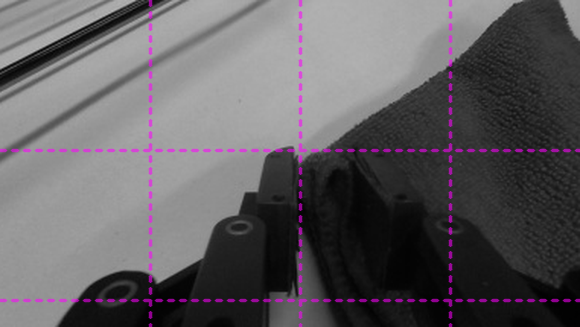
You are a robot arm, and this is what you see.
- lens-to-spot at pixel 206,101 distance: 125mm.
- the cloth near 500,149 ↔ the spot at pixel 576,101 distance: 27mm.
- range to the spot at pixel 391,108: 104mm.
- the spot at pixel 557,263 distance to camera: 94mm.
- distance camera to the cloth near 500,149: 108mm.
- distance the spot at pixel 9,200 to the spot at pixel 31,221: 10mm.
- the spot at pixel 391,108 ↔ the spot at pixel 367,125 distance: 10mm.
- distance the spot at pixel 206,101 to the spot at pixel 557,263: 124mm.
